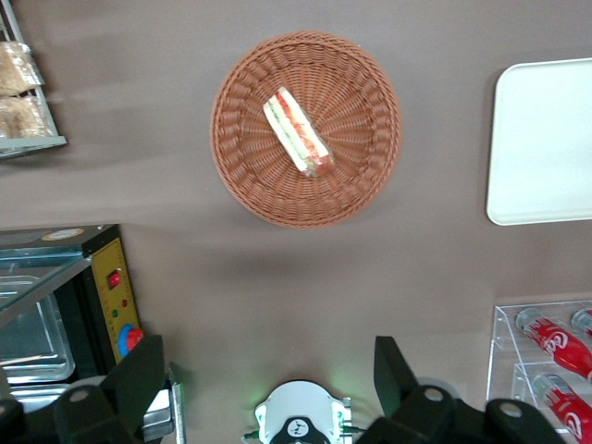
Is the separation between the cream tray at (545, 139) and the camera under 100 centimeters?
Yes

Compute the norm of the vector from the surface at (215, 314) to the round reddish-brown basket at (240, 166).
29.8 centimeters

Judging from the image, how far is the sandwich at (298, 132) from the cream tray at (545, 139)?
42.0 centimeters

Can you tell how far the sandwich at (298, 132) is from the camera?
52.1 centimeters

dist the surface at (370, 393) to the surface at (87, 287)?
57.7 centimeters

